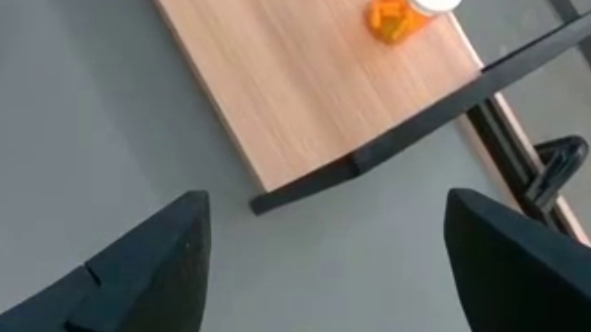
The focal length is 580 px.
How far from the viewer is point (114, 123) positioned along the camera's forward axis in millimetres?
393

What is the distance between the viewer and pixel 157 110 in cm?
40.4

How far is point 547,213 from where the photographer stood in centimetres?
45.9

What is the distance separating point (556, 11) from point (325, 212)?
1.450m

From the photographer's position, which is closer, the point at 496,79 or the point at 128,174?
the point at 496,79

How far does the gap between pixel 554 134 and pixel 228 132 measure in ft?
4.418

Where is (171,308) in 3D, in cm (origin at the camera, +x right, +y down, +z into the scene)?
(-1.7, 1.9, 8.1)

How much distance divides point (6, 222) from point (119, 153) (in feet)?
0.267

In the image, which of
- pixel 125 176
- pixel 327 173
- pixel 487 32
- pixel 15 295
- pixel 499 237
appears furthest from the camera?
pixel 487 32

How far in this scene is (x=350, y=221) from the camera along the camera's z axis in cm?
43.0

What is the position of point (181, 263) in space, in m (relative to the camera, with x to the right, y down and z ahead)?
(-0.016, 0.014, 0.085)

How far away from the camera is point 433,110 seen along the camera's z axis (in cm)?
26.1

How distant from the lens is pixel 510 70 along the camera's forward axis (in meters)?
0.279

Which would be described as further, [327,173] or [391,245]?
[391,245]

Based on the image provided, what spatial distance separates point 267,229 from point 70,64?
177 millimetres

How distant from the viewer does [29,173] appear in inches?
14.65

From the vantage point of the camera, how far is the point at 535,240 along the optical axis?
0.084 m

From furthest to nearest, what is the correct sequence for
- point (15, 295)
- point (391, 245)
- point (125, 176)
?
1. point (391, 245)
2. point (125, 176)
3. point (15, 295)

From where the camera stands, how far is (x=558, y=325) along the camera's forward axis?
2.90 inches

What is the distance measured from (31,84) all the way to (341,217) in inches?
9.21

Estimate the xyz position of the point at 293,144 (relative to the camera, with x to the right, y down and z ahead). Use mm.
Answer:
(-1, -14, 382)

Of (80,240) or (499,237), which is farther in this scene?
(80,240)

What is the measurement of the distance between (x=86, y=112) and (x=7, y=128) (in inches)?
1.95
